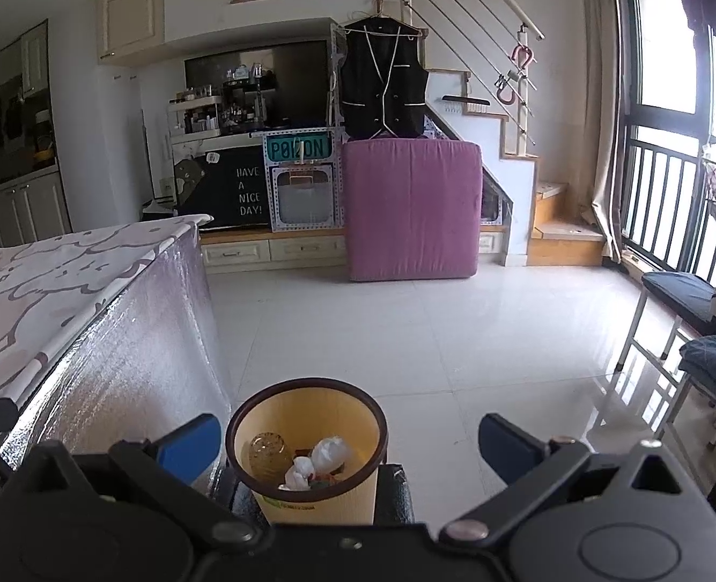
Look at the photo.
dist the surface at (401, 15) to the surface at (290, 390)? ~2.0 m
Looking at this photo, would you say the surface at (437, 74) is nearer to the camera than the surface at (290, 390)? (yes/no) No.
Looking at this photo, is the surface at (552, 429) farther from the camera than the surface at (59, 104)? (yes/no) No.
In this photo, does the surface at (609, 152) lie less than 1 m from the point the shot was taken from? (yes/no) No.
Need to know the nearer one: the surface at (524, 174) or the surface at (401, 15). The surface at (401, 15) is closest.
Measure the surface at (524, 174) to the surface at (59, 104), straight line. The distance is about 3.0 m.
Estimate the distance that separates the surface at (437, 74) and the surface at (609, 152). approx 1.3 m
